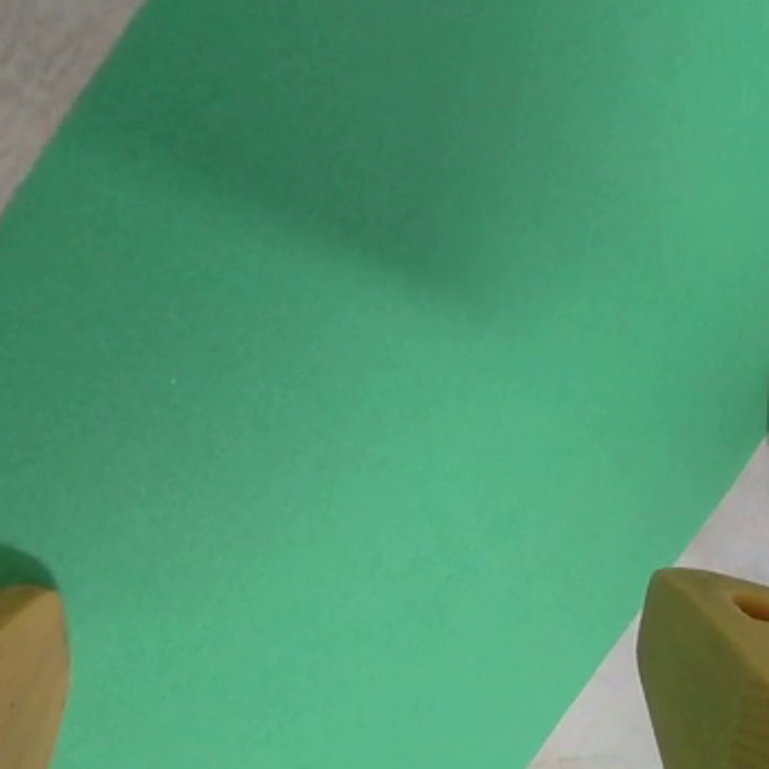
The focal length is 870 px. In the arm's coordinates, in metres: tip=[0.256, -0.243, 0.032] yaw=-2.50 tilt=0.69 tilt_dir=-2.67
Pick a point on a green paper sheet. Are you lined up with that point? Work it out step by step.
Green paper sheet: at (351, 357)
Going straight down, the gripper lands at: (247, 514)
Error right in the image ≈ 0.015 m
Error up in the image ≈ 0.017 m
Image right, in the arm's axes = (cos(yaw), sin(yaw)) = (cos(-2.50), sin(-2.50)) = (-0.801, -0.598)
Image up, in the arm's axes = (-sin(yaw), cos(yaw)) = (0.598, -0.801)
Move = error right × image right + error up × image up = 0.015 × (-0.801, -0.598) + 0.017 × (0.598, -0.801) = (-0.002, -0.023) m
Goal = tip + move = (0.256, -0.243) + (-0.002, -0.023) = (0.254, -0.266) m
Length of the move = √((-0.002)² + (-0.023)²) = 0.023 m
Lined up (within 0.02 m)? 0.023 ≥ 0.02, so no
